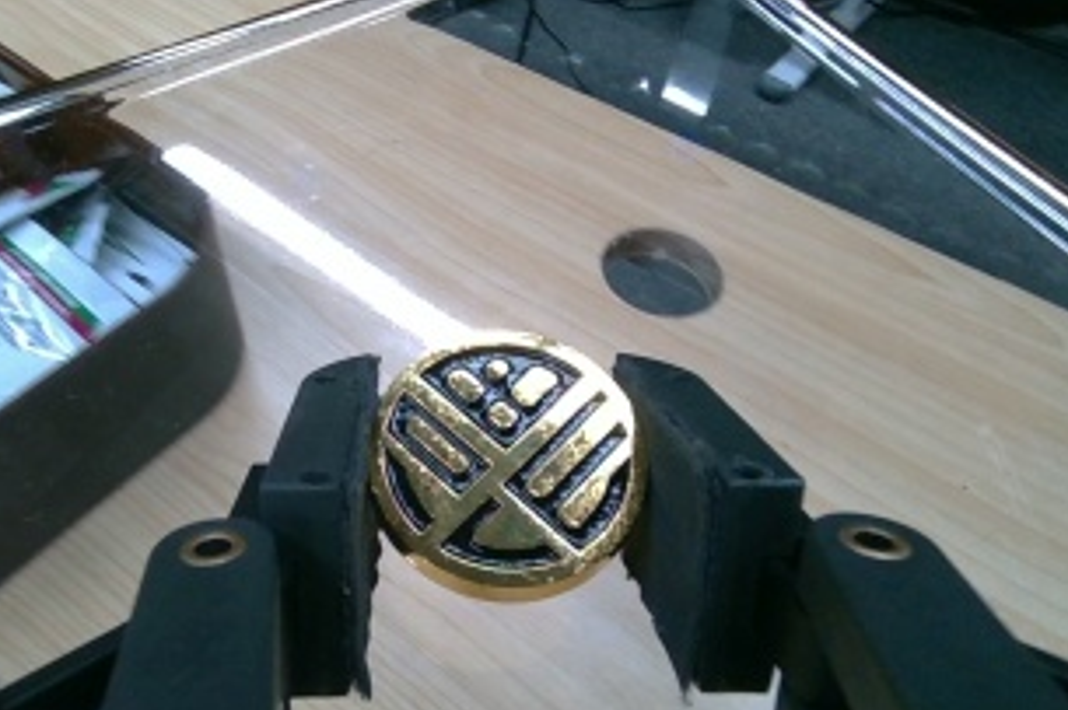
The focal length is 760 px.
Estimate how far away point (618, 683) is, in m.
0.217
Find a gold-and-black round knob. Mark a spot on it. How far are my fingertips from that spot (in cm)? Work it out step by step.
Where the fingertips would meet: at (489, 404), depth ≈ 11.2 cm
Gold-and-black round knob: at (505, 463), depth ≈ 8.7 cm
Forward = object depth - fingertip depth = 8.7 - 11.2 = -2.5 cm
Right of the fingertips ≈ 0.0 cm
Down from the fingertips ≈ 0.5 cm
Straight-line distance = √(forward² + right² + down²) = √((-2.5)² + 0.0² + 0.5²) = 2.5 cm
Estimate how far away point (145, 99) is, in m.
0.376
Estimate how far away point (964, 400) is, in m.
0.281
